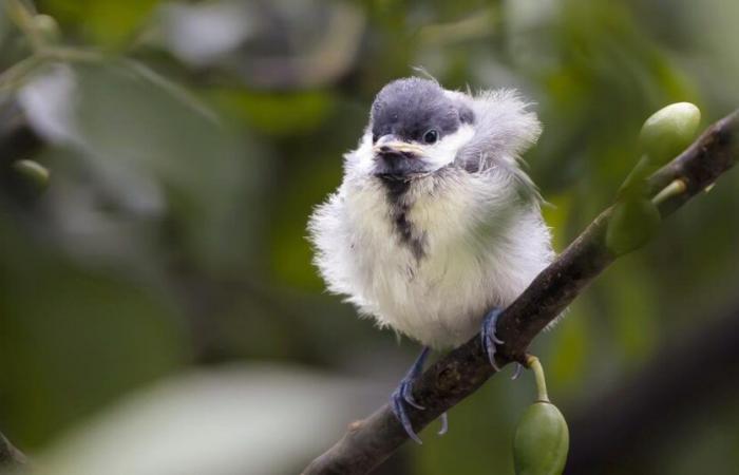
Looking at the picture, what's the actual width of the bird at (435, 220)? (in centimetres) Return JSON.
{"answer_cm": 5.8}
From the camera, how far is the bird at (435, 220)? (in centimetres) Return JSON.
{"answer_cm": 45.7}
